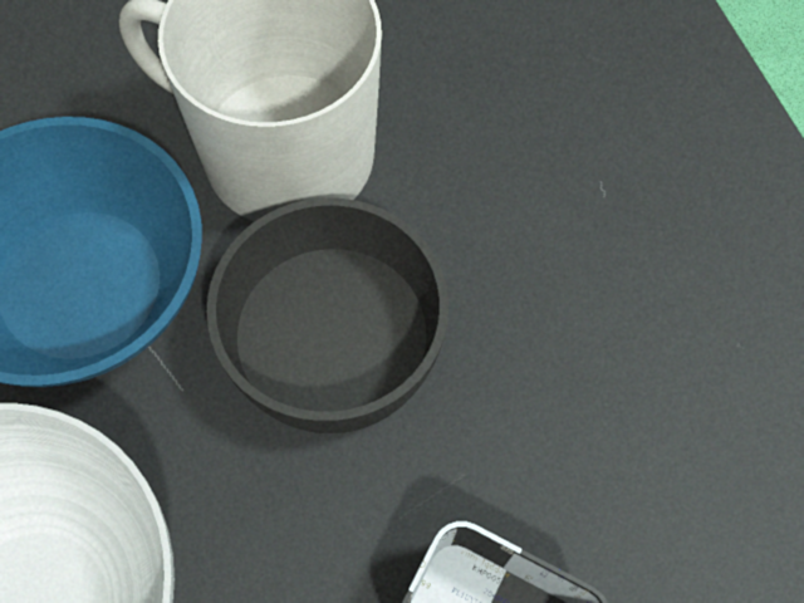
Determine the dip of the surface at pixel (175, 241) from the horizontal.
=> 58 deg.
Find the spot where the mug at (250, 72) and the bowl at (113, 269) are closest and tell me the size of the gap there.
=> 13 millimeters.
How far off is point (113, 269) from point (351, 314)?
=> 119 millimeters.
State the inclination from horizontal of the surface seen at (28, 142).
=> 73 deg.
